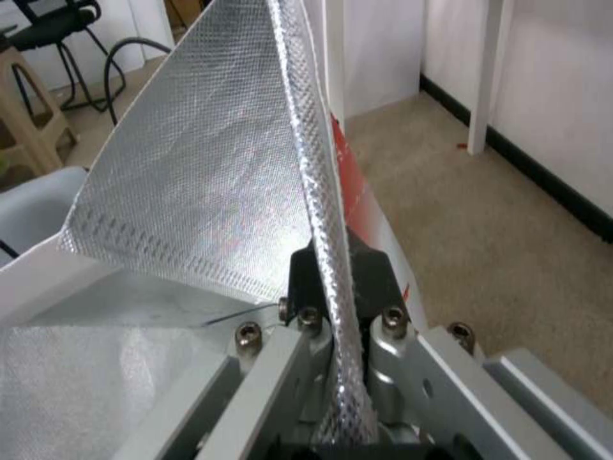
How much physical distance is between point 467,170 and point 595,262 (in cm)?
40.3

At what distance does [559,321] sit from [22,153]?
196.8cm

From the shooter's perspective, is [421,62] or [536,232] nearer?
[536,232]

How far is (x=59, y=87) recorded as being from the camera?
2371 mm

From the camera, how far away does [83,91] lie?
205.7 centimetres

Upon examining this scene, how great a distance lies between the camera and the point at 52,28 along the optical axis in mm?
1705

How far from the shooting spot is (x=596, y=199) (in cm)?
80.5

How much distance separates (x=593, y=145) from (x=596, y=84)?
11.5 centimetres

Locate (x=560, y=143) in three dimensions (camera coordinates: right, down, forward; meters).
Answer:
(0.710, -0.184, 0.864)

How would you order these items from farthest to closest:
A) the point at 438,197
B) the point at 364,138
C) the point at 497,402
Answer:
1. the point at 364,138
2. the point at 438,197
3. the point at 497,402

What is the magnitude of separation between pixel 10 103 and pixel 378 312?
176.7 centimetres

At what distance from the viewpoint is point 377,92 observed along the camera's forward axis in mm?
1427

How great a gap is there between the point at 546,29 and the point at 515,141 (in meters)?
0.27

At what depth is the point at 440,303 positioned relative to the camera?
771 millimetres

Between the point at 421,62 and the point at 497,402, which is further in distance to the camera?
the point at 421,62

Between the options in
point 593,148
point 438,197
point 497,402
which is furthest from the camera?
point 438,197

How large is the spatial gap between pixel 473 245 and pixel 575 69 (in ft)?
1.35

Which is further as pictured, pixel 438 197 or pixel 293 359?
pixel 438 197

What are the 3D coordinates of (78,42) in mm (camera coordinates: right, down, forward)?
(-1607, -981, 2118)

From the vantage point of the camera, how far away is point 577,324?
2.237 ft

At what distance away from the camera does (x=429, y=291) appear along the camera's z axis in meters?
0.80

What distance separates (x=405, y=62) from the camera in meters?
1.39

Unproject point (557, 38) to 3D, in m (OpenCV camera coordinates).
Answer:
(0.654, -0.381, 0.806)
